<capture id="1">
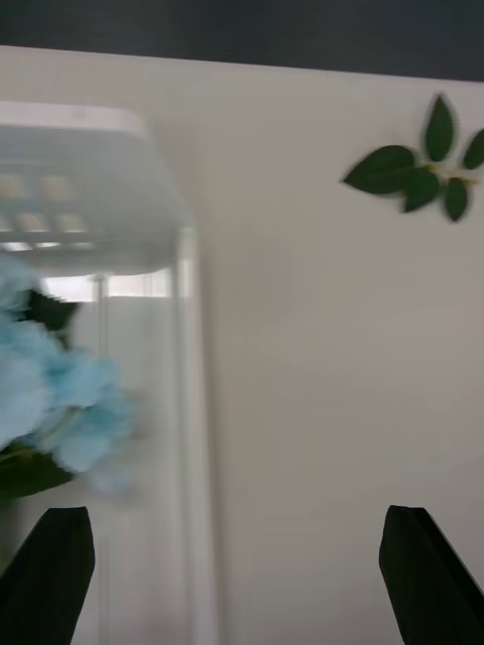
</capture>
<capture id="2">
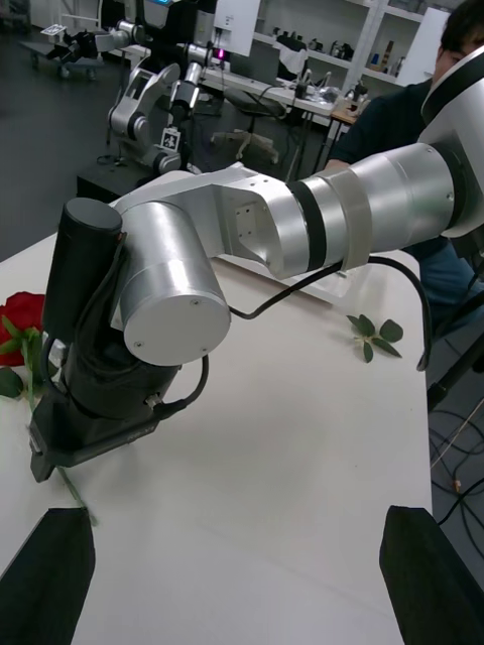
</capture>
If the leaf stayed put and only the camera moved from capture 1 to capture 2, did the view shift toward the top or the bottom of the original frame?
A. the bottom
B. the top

B

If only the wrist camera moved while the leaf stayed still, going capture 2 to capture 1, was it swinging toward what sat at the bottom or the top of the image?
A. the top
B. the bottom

B

